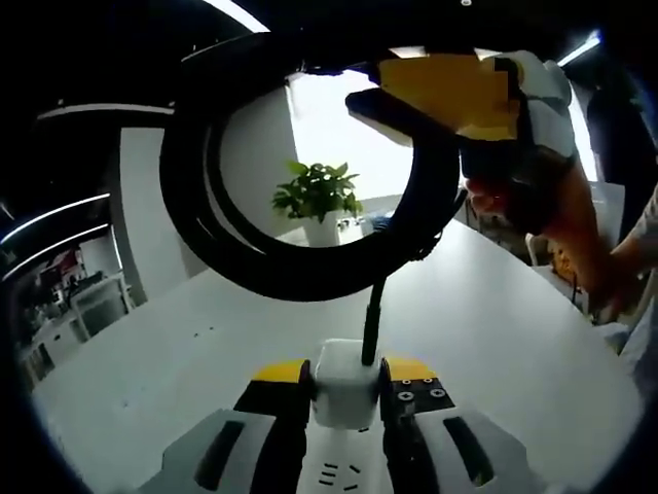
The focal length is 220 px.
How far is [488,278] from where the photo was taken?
1.013 ft

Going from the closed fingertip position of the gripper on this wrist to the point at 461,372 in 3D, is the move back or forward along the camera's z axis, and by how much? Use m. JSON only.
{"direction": "forward", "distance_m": 0.034}

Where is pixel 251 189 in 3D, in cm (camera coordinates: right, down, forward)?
(-100.4, -78.4, 226.7)

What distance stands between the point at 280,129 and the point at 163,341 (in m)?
2.369

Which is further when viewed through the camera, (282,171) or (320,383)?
(282,171)

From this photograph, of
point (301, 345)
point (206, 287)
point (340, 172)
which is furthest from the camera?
point (340, 172)

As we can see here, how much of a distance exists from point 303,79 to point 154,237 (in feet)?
7.841

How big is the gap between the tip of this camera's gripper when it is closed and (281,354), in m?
0.152

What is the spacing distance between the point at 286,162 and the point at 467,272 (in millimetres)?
2211

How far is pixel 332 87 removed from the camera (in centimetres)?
183.1

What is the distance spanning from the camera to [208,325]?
0.337 m

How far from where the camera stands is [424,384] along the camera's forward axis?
0.077 m

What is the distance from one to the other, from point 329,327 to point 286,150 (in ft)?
7.423

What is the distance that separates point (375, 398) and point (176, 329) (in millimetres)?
428

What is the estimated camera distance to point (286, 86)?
6.279 feet

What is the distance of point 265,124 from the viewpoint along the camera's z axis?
2032 millimetres

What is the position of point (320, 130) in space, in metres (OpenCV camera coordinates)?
(-0.197, -1.354, 2.013)

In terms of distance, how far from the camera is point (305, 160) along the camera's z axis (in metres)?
2.140

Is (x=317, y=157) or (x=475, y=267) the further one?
(x=317, y=157)

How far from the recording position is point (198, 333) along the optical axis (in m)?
0.311

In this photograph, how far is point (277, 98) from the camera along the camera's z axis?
6.325ft

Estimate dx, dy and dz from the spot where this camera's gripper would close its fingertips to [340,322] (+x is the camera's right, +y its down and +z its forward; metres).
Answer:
(0.005, 0.039, 0.170)

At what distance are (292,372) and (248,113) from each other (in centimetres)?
283.4

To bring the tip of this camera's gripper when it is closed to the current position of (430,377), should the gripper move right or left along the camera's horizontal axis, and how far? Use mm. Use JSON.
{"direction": "right", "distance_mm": 44}

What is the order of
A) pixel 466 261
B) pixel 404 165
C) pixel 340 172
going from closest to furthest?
pixel 466 261, pixel 340 172, pixel 404 165

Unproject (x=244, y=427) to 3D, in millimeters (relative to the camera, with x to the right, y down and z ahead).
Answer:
(-30, 54, 49)

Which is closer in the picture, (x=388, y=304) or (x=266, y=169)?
(x=388, y=304)
